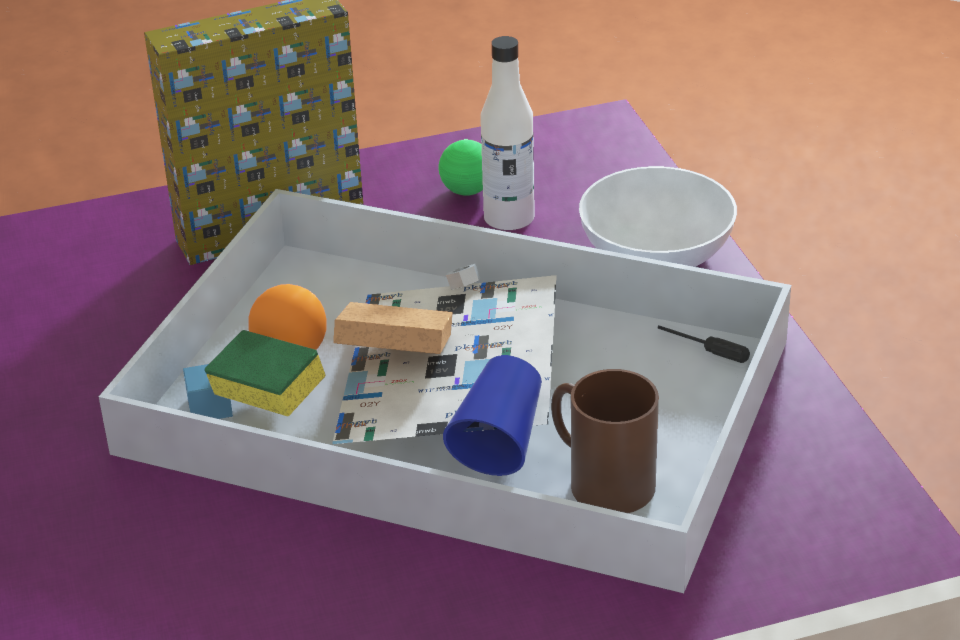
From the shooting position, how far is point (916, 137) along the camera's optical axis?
374.5cm

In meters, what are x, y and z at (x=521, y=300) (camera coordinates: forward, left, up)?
(1.998, -0.044, 0.021)

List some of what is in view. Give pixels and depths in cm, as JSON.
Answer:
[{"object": "nut", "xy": [463, 276], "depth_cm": 202.3}, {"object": "box", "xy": [393, 328], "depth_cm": 187.0}]

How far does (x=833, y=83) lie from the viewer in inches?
154.65

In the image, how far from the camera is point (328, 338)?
6.676 ft

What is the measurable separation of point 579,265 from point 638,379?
284mm

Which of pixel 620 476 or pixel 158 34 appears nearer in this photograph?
pixel 620 476

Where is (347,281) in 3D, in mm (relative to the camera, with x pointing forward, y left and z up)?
(2120, 150, 44)

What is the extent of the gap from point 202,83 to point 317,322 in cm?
31.4

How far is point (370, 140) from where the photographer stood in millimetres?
3800

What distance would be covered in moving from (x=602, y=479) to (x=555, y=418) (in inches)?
3.68

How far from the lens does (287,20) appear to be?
6.727ft

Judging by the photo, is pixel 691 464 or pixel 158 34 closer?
pixel 691 464

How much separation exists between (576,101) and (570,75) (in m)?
0.11

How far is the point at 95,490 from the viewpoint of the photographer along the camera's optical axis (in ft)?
6.07

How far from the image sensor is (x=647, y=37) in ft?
13.50

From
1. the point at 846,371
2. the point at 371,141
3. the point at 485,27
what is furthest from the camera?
the point at 485,27

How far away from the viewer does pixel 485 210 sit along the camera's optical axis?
2205 millimetres
